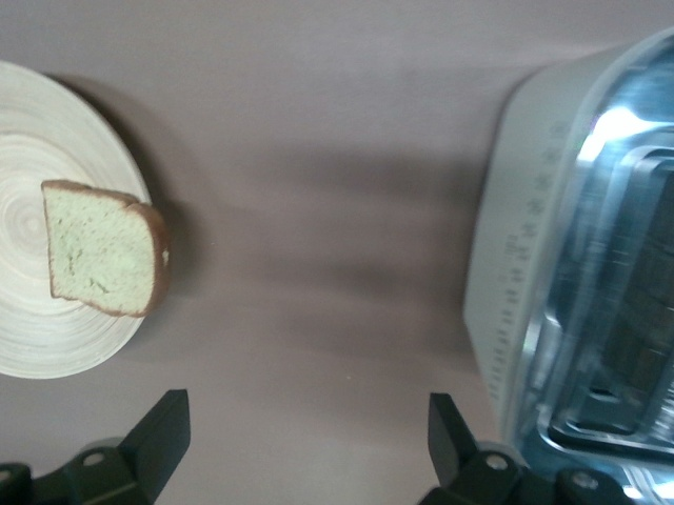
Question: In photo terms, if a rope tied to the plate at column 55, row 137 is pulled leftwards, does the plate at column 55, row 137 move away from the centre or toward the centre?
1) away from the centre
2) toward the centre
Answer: 1) away from the centre

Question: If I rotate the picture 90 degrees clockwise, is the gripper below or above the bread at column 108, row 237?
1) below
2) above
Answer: 1) below

